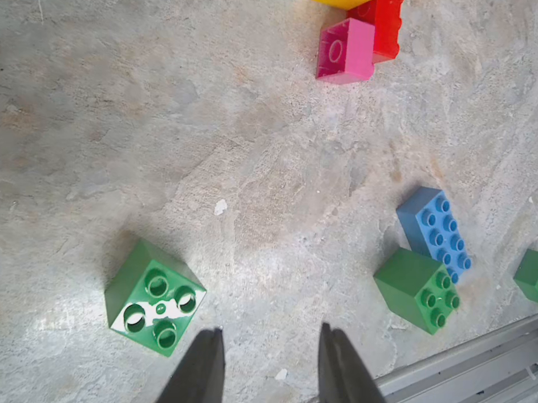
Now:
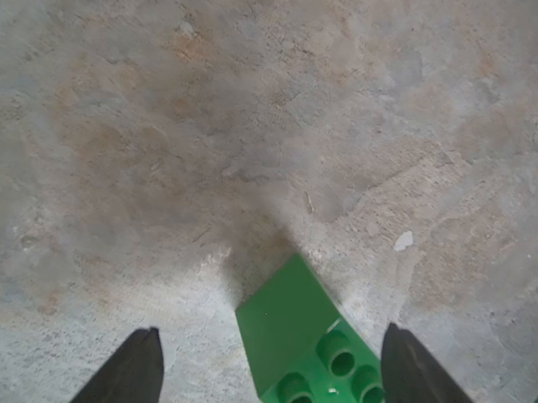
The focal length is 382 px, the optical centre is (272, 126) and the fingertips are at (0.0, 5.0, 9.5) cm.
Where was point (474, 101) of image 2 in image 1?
[241, 100]
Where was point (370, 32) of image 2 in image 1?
[150, 76]
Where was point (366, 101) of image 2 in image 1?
[161, 121]
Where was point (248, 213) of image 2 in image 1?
[94, 220]
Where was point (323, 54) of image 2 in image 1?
[119, 99]
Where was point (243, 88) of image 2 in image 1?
[66, 136]
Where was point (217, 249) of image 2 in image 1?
[77, 252]
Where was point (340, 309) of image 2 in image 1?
[187, 268]
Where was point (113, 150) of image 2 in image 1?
out of view
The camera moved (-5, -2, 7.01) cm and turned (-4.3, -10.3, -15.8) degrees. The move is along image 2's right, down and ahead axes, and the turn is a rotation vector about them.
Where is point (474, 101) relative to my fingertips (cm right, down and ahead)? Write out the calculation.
In image 1: (241, 100)
Lens distortion: small
Corrected for the turn = (241, 100) rotated by (4.3, 10.3, 15.8) degrees = (321, 73)
Parallax in x = 321 - 474 = -153 px
Pixels from centre = 321 - 272 = 49 px
Depth = (focal length · move right - pixels from centre · move ahead) / parallax = (382 · (-5) - 49 · 7.01) / (-153) = (-1910 - 343.49) / (-153) = -2253.49 / (-153) = 14.7 cm
Right of the camera = (x - centre x) · depth / focal length = (474 - 272) · 14.7 / 382 = 7.8 cm
Down from the camera = (y - centre y) · depth / focal length = (101 - 126) · 14.7 / 382 = -1.0 cm
From the fingertips = (right, down, depth) - fingertips = (7.8, -1.0, 14.7) - (0.0, 5.0, 9.5) = (7.8, -6.0, 5.2) cm
Between the fingers? no
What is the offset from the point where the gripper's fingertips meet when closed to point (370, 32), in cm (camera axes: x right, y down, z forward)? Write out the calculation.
In image 1: (150, 76)
Lens distortion: small
Corrected for the turn = (150, 76) rotated by (4.3, 10.3, 15.8) degrees = (242, 28)
Parallax in x = 242 - 370 = -128 px
Pixels from centre = 242 - 272 = -30 px
Depth = (focal length · move right - pixels from centre · move ahead) / parallax = (382 · (-5) - (-30) · 7.01) / (-128) = (-1910 - (-210.3)) / (-128) = -1699.7 / (-128) = 13.3 cm
Right of the camera ≈ 3.4 cm
Down from the camera ≈ -3.1 cm
From the fingertips = (right, down, depth) - fingertips = (3.4, -3.1, 13.3) - (0.0, 5.0, 9.5) = (3.4, -8.1, 3.8) cm
Between the fingers? no
